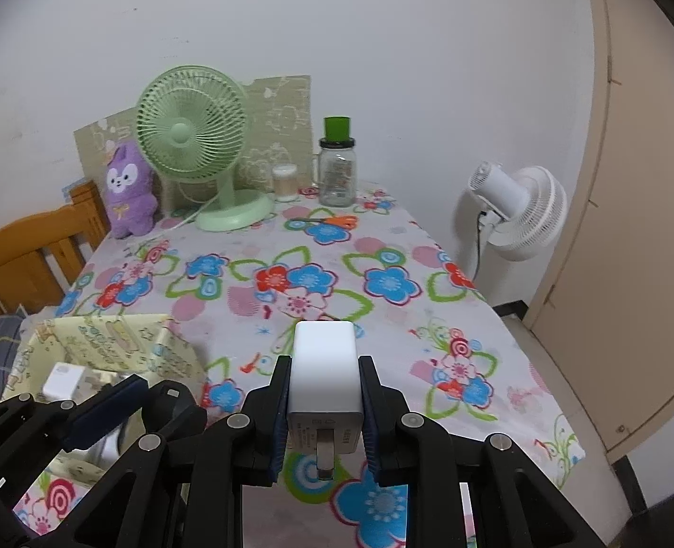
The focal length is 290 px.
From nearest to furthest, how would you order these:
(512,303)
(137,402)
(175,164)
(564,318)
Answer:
1. (137,402)
2. (175,164)
3. (564,318)
4. (512,303)

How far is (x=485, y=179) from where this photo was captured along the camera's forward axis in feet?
2.056

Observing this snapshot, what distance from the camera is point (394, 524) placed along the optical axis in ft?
0.536

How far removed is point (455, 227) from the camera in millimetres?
884

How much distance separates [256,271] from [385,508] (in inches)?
13.84

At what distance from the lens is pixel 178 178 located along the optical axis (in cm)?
44.4

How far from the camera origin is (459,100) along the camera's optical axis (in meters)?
0.636

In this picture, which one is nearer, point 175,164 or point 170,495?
point 170,495

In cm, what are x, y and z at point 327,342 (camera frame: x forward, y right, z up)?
(11.2, -0.4, -2.7)

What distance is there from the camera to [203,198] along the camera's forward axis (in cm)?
64.3

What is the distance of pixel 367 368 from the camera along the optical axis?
104 millimetres

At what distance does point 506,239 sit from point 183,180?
0.753 meters

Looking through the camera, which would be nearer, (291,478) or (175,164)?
(291,478)

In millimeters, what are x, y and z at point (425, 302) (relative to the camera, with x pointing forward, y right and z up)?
(370, 115, -37)

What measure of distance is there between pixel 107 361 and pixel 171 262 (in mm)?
244

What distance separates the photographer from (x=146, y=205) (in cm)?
52.3

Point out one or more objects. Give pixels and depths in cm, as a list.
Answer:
- charger [324,374]: 9.9 cm

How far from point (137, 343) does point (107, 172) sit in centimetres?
52.0
